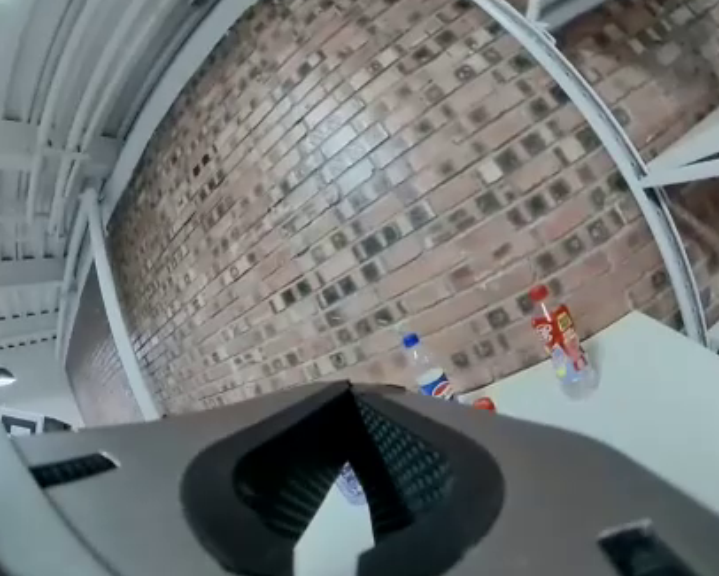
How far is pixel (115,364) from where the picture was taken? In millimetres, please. 1814 mm.
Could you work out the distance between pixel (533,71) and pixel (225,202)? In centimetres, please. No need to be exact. Estimated: 105 cm.
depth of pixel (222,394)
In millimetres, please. The depth is 1107 mm.
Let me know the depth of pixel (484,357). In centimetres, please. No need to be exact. Somewhere near 63 cm.
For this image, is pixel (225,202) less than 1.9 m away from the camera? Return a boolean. true
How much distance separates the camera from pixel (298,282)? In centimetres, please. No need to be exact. The camera is 82 cm from pixel (298,282).
